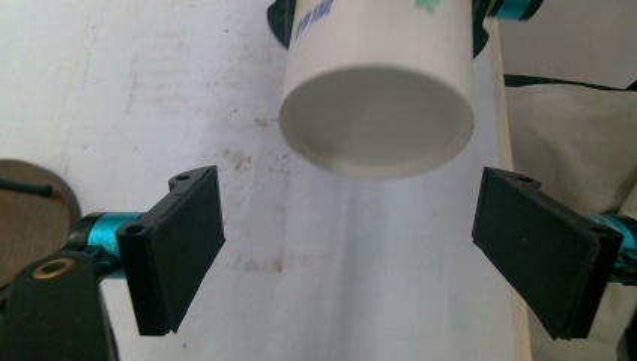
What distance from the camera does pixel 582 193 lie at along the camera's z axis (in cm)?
37.9

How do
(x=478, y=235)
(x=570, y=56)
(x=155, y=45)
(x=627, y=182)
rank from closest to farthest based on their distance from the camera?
1. (x=478, y=235)
2. (x=155, y=45)
3. (x=627, y=182)
4. (x=570, y=56)

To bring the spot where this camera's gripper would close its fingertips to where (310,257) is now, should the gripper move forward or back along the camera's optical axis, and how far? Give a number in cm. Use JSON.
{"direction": "forward", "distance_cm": 9.0}

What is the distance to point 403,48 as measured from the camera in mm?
80

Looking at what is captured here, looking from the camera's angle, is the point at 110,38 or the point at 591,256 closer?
the point at 591,256

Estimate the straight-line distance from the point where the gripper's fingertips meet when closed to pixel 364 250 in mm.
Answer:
99

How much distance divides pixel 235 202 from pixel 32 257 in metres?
0.125

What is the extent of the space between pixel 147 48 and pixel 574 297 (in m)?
0.287

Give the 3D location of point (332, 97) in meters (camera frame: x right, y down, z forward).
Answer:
(0.004, -0.023, 0.089)

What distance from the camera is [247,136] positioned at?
0.743 ft

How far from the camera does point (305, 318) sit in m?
0.194

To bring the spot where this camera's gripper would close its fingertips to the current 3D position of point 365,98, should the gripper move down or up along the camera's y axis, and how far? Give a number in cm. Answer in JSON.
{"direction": "up", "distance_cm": 3.0}

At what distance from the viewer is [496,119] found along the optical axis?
226 mm

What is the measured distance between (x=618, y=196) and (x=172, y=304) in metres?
0.480

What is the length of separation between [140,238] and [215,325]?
0.150 meters

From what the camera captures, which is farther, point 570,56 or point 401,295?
point 570,56

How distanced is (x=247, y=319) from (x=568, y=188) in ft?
1.296

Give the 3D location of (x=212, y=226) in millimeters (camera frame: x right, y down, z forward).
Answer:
(-33, 14, 102)

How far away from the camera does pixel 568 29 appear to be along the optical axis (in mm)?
924

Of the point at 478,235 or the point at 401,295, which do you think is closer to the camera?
the point at 478,235

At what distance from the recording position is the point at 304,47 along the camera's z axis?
3.54 inches

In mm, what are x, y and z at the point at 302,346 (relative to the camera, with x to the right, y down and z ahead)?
(-9, 97, 190)

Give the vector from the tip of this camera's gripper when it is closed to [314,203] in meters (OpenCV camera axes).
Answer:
(-0.012, 0.008, 0.099)

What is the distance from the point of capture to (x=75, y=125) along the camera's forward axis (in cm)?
23.2

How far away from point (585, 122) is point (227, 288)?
18.04 inches

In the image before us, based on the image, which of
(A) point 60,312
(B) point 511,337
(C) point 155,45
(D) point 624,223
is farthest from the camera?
(C) point 155,45

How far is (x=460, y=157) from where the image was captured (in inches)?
8.63
